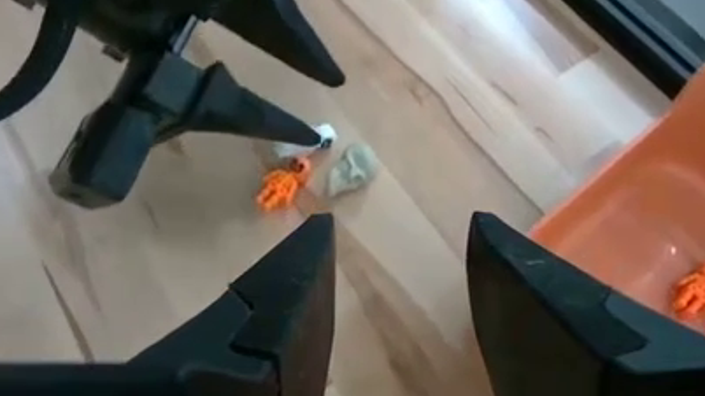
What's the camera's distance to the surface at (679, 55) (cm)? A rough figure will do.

35

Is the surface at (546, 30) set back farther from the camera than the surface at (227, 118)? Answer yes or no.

Yes

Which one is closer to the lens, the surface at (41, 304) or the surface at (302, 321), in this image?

surface at (302, 321)

